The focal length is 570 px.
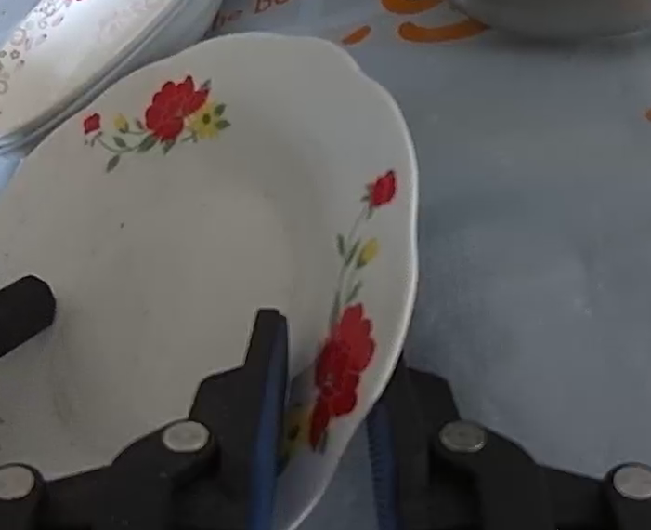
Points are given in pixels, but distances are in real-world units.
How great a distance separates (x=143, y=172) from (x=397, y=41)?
101mm

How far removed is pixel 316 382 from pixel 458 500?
0.042 m

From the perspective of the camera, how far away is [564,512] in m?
0.070

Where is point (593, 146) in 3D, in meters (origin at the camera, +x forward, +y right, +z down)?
(0.131, 0.068, -0.028)

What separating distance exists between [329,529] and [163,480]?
55 mm

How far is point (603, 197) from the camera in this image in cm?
12.4

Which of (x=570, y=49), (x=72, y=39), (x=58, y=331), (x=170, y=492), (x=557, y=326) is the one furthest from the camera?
(x=72, y=39)

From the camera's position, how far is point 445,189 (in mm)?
146

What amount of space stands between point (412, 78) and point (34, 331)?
14.9 centimetres

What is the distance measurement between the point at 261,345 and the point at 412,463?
0.040 meters

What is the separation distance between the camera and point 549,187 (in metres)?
0.132

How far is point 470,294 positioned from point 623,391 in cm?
4.2

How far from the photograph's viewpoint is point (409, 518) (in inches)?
2.86

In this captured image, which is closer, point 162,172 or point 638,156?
point 638,156

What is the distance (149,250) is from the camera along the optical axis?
0.602ft

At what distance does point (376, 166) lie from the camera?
124mm

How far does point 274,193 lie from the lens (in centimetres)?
16.5

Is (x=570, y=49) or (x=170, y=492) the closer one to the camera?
(x=170, y=492)

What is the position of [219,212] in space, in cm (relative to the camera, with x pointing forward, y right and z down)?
(17.6, -3.3, -1.6)

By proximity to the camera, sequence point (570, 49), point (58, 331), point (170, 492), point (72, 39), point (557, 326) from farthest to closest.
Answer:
point (72, 39), point (58, 331), point (570, 49), point (557, 326), point (170, 492)

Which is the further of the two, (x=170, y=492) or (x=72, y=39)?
(x=72, y=39)

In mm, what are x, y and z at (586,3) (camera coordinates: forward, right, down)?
(115, 63, -61)

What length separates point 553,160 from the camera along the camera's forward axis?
0.134 m
